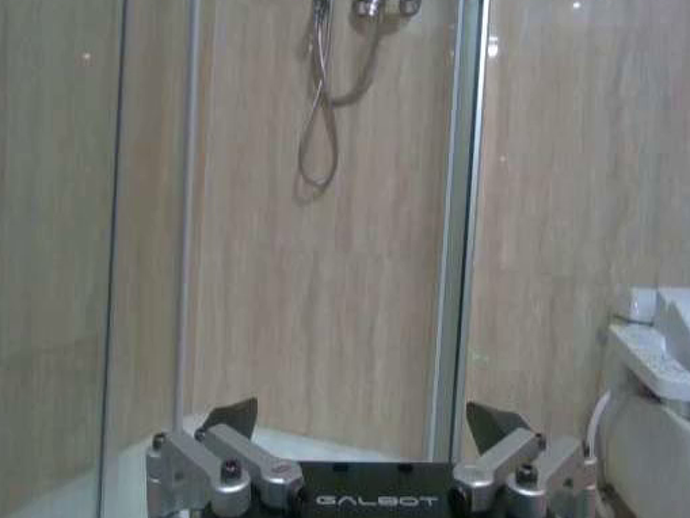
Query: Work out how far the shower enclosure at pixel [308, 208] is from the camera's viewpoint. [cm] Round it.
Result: 142 centimetres
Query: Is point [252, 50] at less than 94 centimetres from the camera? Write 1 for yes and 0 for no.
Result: 0
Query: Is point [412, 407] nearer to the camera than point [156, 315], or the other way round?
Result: point [156, 315]
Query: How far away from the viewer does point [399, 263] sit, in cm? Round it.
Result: 135 centimetres
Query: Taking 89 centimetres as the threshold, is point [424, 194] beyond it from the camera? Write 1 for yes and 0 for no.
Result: 1
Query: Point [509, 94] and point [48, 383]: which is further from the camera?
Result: point [509, 94]
